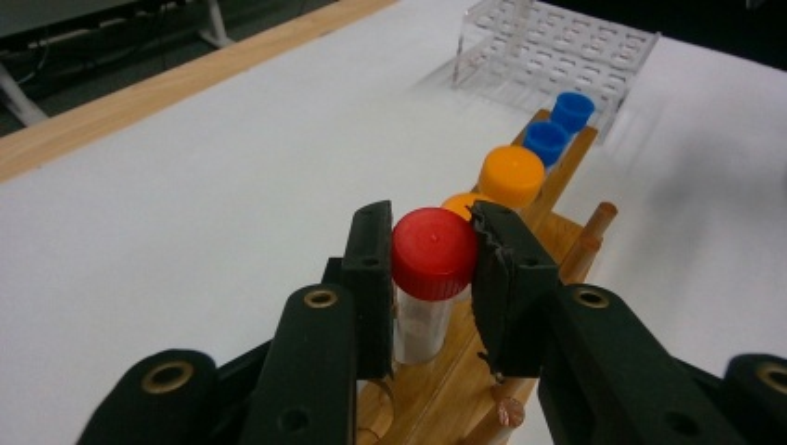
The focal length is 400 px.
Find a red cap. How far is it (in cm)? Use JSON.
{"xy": [433, 249], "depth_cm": 8.7}
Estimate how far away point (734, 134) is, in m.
0.375
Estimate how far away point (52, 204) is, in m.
0.283
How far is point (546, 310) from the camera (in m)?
0.074
